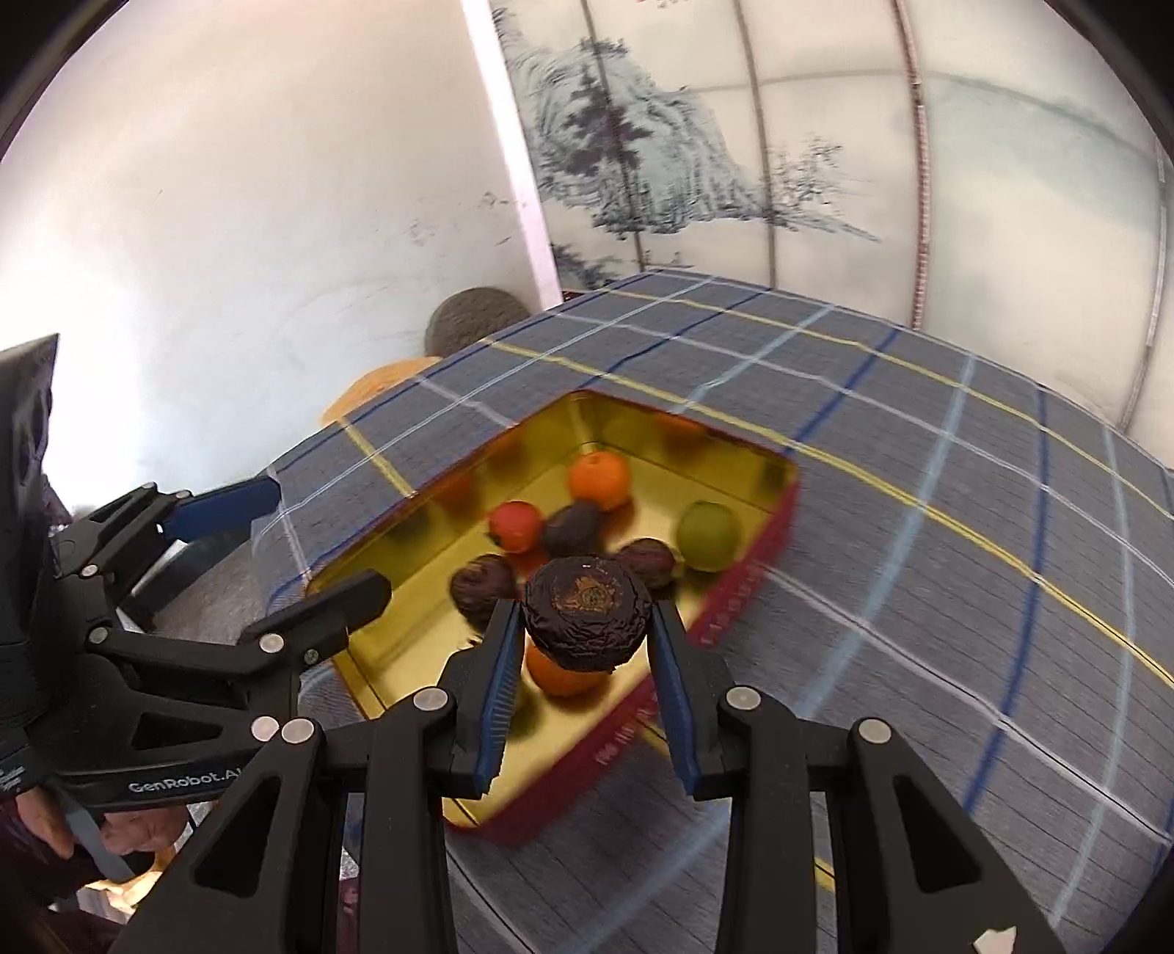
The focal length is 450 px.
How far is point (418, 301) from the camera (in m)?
1.52
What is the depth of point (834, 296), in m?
0.84
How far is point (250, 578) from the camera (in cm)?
127.6
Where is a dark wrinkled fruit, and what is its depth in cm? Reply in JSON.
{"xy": [588, 613], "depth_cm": 11.1}
